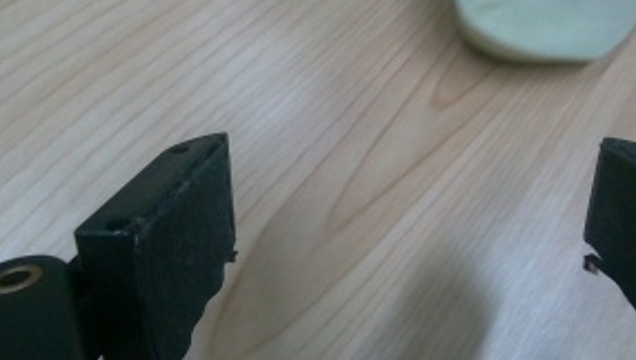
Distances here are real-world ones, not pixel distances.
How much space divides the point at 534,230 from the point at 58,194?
0.390 feet

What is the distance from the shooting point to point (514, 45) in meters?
0.138

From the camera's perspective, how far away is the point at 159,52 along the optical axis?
0.138 m

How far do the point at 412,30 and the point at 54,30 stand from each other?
104 mm

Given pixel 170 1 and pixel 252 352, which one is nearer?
pixel 252 352

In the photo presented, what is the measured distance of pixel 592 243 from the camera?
90mm

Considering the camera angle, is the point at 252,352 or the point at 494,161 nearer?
the point at 252,352

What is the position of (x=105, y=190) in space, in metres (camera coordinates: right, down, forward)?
(-0.050, 0.002, 0.121)

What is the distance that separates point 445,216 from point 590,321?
0.044 m

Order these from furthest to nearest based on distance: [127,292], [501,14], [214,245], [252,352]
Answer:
[501,14]
[252,352]
[214,245]
[127,292]

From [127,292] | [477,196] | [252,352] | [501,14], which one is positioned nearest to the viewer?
[127,292]

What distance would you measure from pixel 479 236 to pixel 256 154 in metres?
0.062

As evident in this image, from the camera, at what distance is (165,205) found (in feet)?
0.228

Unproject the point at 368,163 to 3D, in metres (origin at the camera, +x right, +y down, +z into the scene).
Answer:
(0.014, -0.005, 0.129)

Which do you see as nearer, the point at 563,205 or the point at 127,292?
the point at 127,292

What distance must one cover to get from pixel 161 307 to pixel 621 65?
161 mm

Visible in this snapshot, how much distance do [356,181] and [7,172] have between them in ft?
0.273

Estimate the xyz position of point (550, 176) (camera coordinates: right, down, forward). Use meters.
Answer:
(0.067, -0.001, 0.133)

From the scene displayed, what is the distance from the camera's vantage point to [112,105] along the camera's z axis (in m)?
0.130

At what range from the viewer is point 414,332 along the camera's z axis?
112 mm

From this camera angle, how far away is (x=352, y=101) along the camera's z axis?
13.7 cm

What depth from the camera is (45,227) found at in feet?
0.381

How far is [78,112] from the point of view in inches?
5.07
